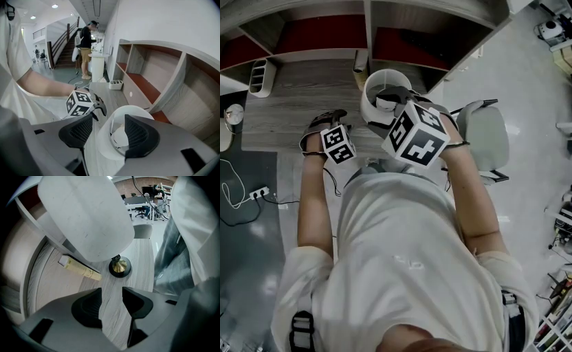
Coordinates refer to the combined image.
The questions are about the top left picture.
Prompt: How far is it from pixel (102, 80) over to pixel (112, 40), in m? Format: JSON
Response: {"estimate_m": 1.191}

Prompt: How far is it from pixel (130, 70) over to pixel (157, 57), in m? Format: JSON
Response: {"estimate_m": 0.210}

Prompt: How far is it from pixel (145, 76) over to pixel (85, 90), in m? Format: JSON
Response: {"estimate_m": 0.421}

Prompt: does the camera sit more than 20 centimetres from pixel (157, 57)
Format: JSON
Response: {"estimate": true}

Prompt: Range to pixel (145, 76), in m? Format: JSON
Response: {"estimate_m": 0.394}

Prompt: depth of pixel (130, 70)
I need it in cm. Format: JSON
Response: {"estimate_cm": 43.3}

